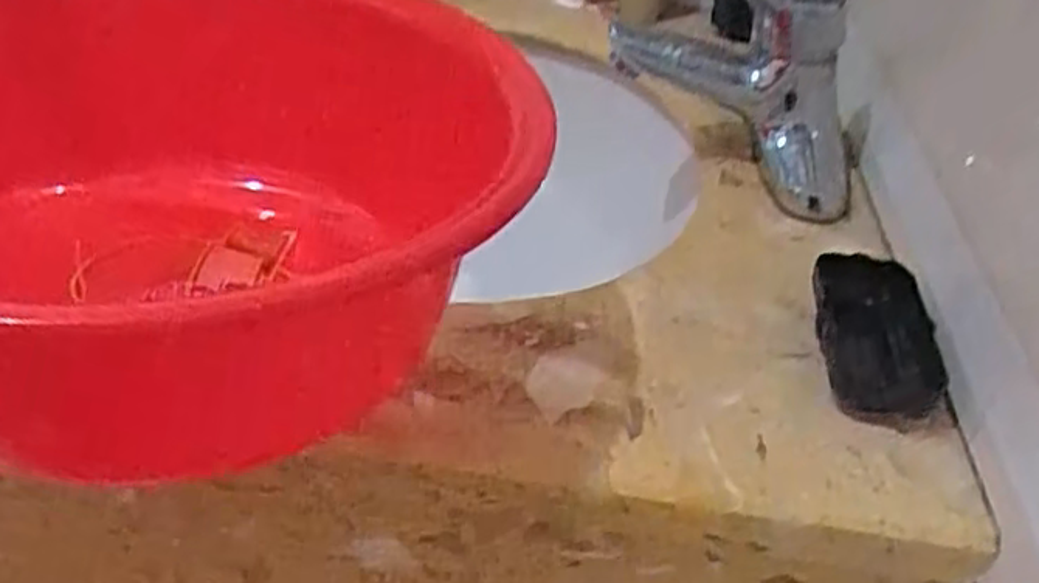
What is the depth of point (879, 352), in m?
0.473
